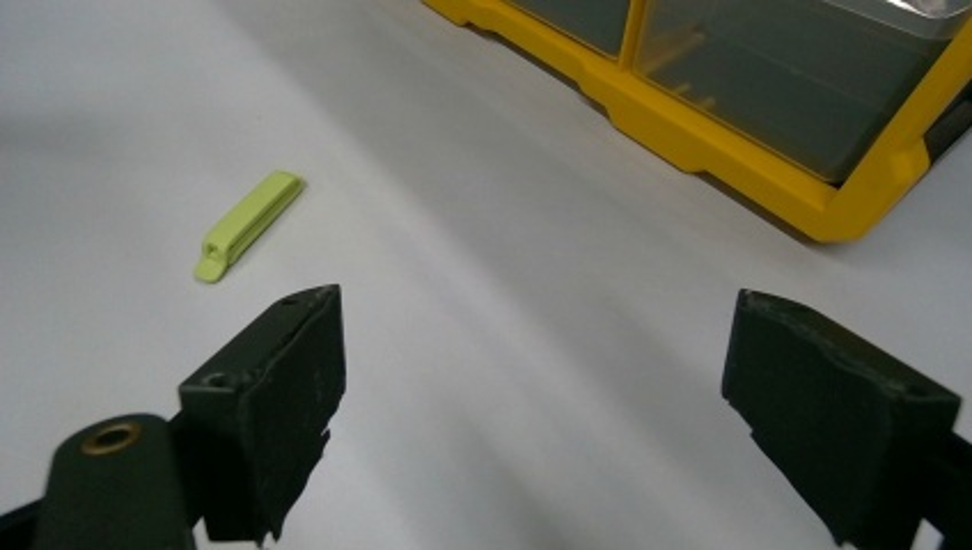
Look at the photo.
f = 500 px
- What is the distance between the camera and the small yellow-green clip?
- 0.223m
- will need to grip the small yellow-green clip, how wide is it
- 0.016m
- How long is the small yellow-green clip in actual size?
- 0.063m
